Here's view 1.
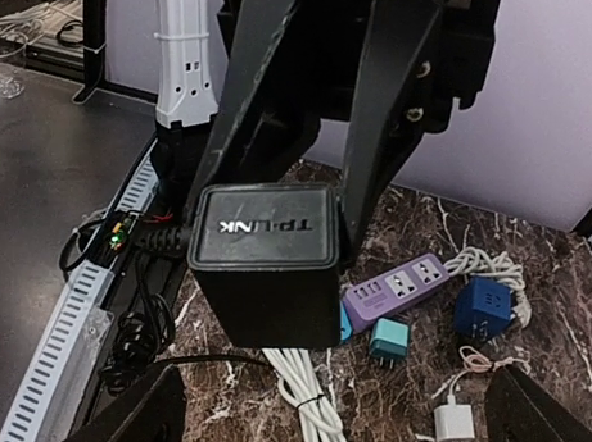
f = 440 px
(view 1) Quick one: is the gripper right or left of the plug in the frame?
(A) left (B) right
A

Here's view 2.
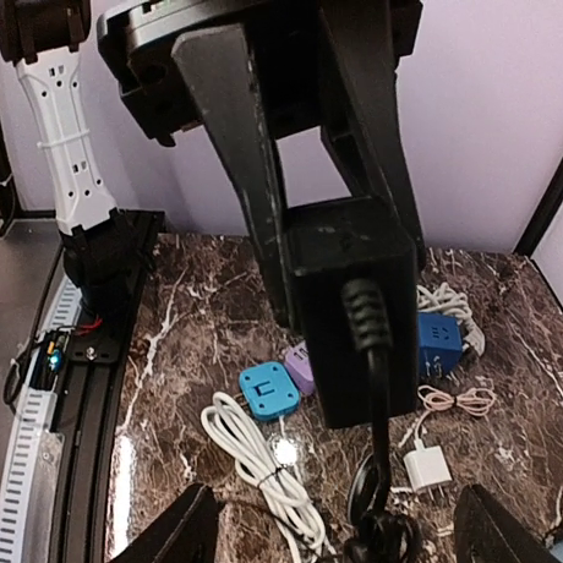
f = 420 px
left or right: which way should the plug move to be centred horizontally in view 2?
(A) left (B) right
A

